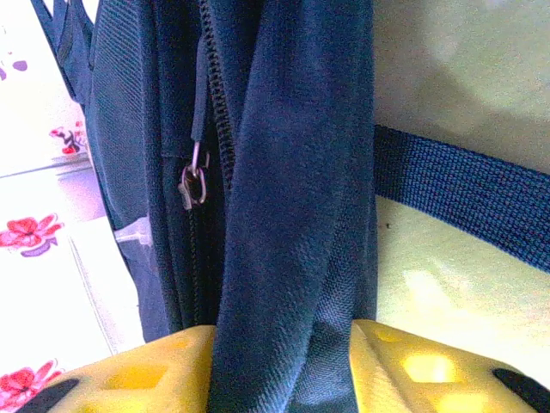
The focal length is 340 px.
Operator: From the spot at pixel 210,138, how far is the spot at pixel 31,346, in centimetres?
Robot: 68.2 cm.
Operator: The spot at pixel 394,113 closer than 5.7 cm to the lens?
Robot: No.
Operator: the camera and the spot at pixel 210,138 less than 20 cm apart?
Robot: Yes.
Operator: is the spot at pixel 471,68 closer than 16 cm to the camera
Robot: Yes.
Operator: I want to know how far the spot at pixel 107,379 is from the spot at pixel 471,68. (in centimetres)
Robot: 10.9 cm.
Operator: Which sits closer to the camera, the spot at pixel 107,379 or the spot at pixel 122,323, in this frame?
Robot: The spot at pixel 107,379.
